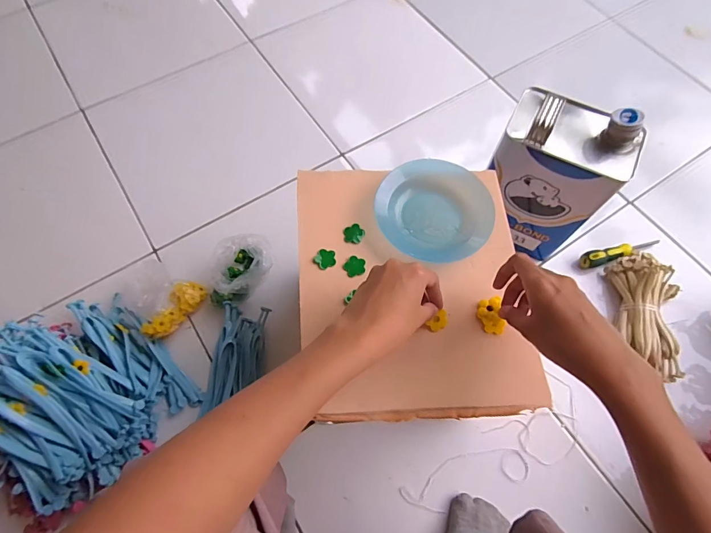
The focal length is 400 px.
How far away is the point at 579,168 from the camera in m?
0.515

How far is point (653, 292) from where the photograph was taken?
0.635 meters

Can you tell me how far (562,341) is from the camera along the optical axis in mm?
299

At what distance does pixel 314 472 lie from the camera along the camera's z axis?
0.559 metres

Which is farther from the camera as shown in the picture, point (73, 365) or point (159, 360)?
point (159, 360)

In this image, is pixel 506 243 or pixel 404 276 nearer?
pixel 404 276

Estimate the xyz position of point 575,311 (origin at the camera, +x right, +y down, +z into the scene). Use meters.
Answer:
(0.168, 0.034, 0.304)

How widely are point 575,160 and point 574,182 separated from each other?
3.6 cm

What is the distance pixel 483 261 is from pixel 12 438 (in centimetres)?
59.8

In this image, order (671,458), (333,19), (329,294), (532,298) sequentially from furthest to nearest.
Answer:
(333,19) > (329,294) > (532,298) > (671,458)

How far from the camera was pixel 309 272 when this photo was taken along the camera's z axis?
429 millimetres

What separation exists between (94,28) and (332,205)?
1.232 meters

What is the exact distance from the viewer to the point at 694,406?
687 millimetres

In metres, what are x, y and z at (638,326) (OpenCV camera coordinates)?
(0.438, 0.093, 0.616)

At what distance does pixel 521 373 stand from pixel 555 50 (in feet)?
2.896

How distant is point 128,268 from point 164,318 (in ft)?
0.432

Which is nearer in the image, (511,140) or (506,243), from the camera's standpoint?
(506,243)

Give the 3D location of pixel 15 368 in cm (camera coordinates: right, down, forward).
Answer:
(-41.2, 12.4, 48.2)

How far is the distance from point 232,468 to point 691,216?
118.5cm

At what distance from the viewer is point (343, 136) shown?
3.791 feet

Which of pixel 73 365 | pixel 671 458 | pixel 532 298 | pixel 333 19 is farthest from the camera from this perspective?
pixel 333 19

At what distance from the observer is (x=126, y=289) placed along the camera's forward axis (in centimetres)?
63.6

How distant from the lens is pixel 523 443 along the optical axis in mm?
583
